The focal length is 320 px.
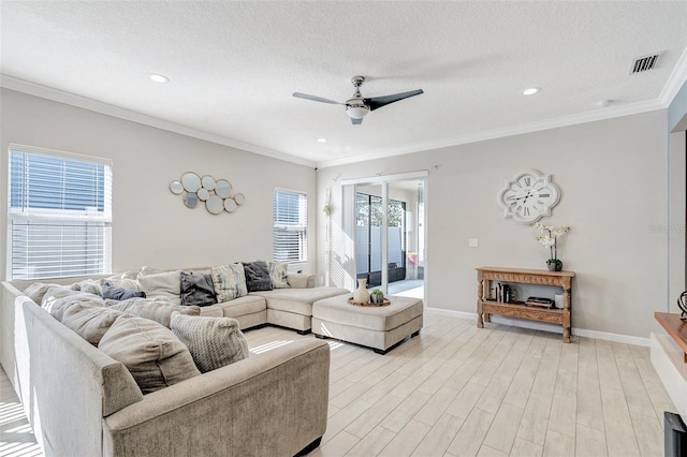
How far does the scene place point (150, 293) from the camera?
11.7ft

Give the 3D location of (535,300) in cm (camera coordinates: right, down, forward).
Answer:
(242, 91, 407)

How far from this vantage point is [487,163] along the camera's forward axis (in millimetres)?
4758

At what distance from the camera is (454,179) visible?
16.6ft

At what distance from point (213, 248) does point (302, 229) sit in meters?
1.98

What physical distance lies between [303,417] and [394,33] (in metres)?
2.63

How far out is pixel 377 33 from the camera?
2.40 meters

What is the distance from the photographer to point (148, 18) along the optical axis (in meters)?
2.25

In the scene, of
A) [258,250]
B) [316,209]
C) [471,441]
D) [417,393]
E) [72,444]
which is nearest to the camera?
[72,444]

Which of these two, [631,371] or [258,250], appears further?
[258,250]

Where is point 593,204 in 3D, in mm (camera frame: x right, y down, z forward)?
(3089, -299, 4000)

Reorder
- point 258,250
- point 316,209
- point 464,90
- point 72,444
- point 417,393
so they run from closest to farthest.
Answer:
1. point 72,444
2. point 417,393
3. point 464,90
4. point 258,250
5. point 316,209

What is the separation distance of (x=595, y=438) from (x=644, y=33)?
9.37 ft

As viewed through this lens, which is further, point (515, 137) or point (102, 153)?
point (515, 137)

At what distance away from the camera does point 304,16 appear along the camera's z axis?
223cm

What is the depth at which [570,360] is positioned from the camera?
3.27m

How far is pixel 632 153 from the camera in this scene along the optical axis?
3789 millimetres

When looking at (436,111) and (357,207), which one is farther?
(357,207)

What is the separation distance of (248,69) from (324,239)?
4.07 m

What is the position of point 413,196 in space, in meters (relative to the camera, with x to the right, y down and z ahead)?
(1.24, -0.56, 5.68)

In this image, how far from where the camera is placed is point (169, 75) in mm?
3061

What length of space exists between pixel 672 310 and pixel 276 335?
4472 mm

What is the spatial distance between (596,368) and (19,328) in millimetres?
4717
